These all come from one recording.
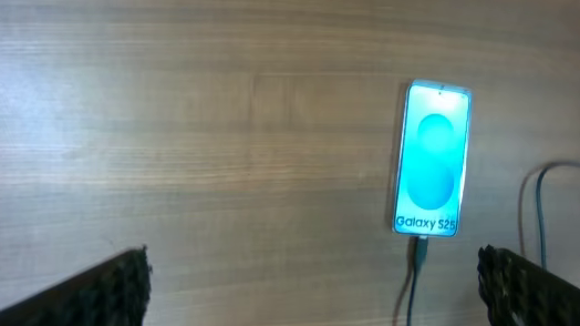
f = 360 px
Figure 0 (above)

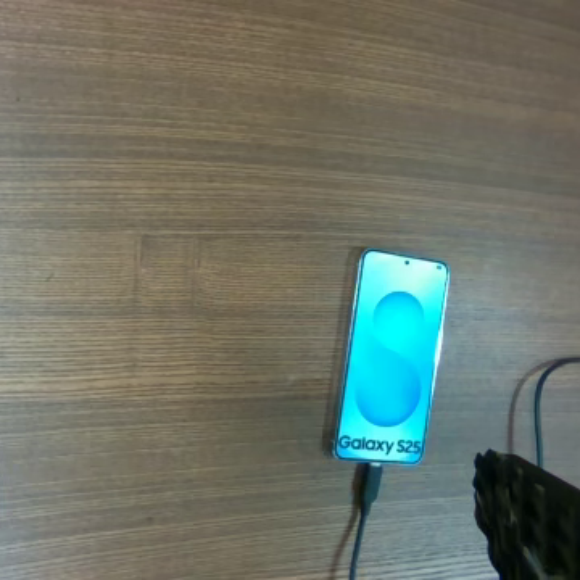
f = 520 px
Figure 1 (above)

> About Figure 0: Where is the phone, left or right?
Right
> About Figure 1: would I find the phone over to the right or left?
Right
